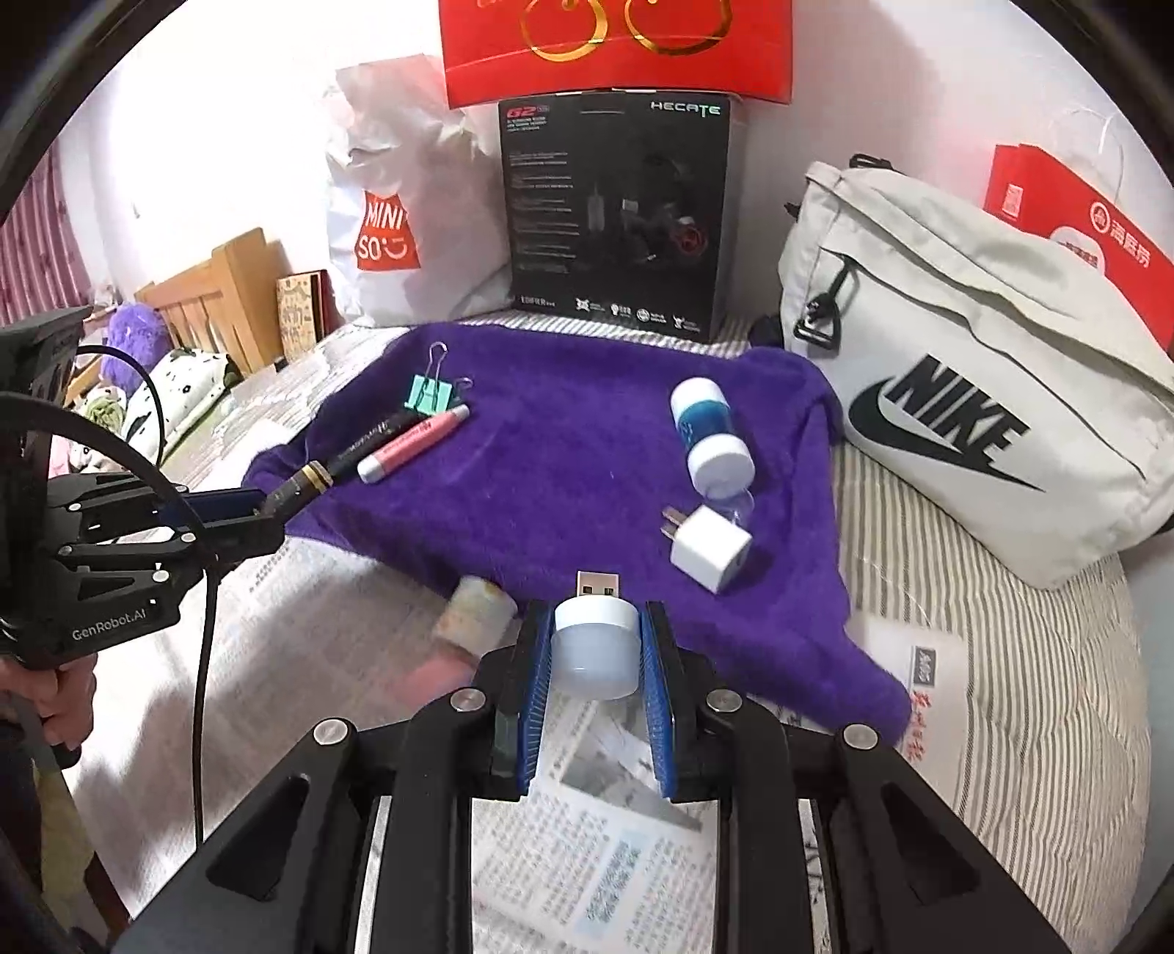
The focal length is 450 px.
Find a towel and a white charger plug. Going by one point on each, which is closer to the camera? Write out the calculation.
Towel: at (560, 475), depth ≈ 26.9 cm
White charger plug: at (711, 551), depth ≈ 19.6 cm
Comparison: 19.6 < 26.9
Closer: white charger plug
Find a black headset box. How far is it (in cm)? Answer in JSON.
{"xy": [621, 183], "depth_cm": 31.6}
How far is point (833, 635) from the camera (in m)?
0.152
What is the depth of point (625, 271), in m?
0.377
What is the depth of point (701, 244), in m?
0.330
